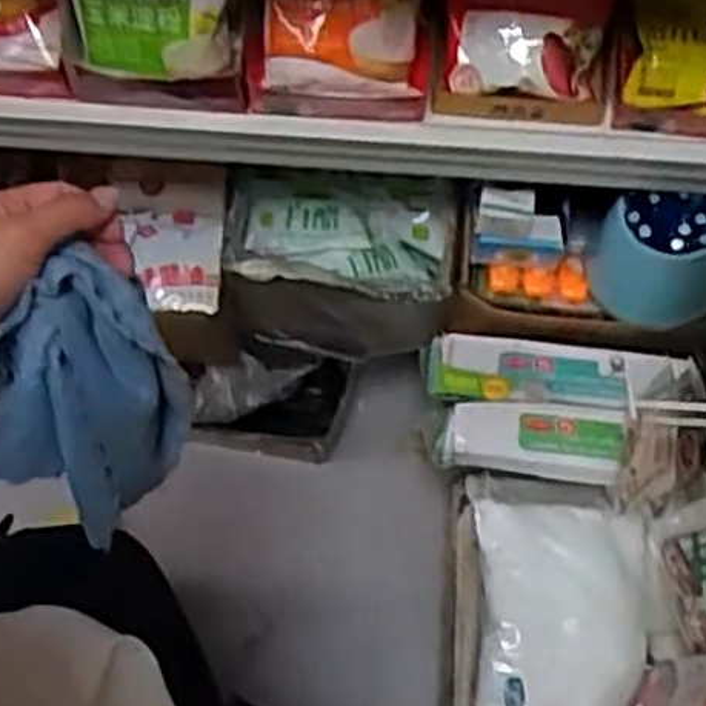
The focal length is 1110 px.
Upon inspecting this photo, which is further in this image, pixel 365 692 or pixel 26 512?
pixel 365 692

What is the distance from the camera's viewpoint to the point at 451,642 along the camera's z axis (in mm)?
1207

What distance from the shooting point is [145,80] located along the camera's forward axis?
36.16 inches

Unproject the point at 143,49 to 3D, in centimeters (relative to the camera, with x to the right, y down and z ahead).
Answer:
(-17.2, -24.9, 89.6)

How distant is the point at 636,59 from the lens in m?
0.96

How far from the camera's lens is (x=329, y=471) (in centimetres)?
143.3

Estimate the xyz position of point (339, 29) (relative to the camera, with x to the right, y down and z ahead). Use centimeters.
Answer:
(-1.1, -26.8, 90.6)

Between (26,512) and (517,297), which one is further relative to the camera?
(517,297)

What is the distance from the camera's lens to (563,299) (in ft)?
3.73

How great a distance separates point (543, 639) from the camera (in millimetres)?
1090

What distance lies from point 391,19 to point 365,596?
742 mm

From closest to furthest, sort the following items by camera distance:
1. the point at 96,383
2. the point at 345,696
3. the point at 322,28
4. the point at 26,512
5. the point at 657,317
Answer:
the point at 96,383
the point at 26,512
the point at 322,28
the point at 657,317
the point at 345,696

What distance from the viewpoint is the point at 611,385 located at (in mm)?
1124

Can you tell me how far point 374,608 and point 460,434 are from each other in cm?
37.3

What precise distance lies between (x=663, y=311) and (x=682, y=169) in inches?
6.49

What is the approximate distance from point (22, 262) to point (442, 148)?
0.56m

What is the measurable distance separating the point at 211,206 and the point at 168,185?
58 mm

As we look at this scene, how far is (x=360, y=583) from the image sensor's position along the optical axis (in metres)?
1.38

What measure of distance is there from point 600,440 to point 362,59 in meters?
0.44

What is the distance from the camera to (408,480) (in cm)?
141.8

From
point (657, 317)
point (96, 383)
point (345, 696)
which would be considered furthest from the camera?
point (345, 696)

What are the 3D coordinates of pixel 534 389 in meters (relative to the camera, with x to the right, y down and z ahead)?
(0.186, 0.038, 1.139)
